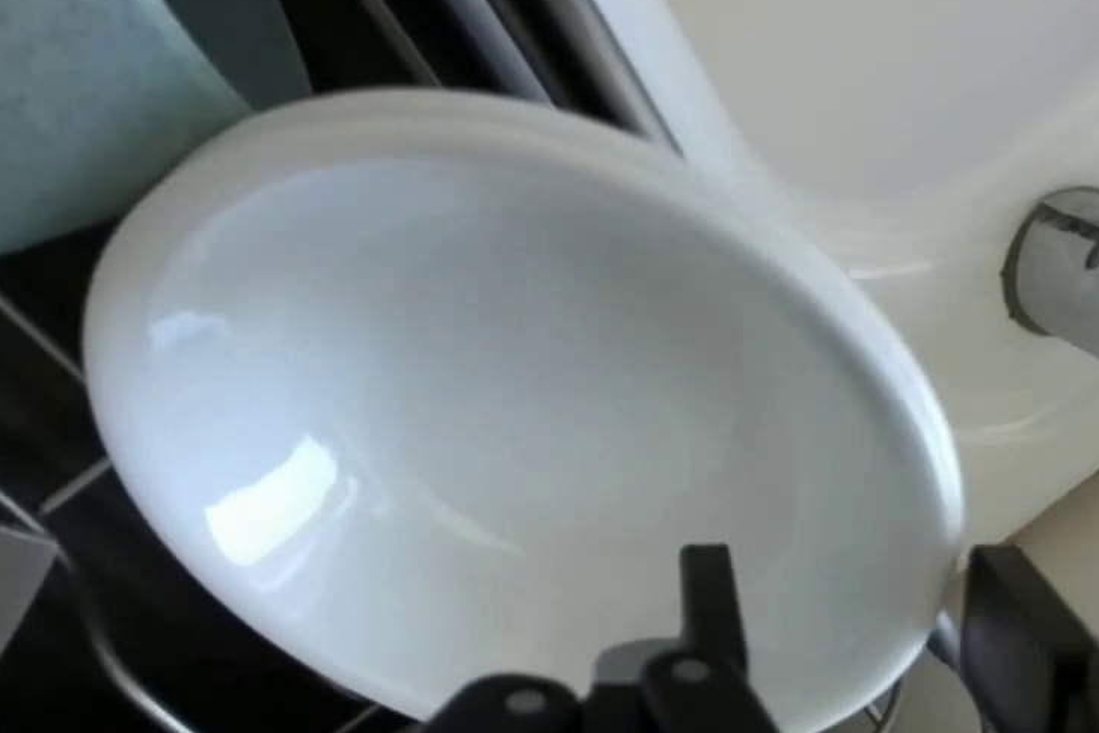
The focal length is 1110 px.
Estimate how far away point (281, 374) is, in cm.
17.0
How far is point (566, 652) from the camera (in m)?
0.200
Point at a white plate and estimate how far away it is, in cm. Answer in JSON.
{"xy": [475, 373], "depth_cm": 17.6}
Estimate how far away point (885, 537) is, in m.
0.160
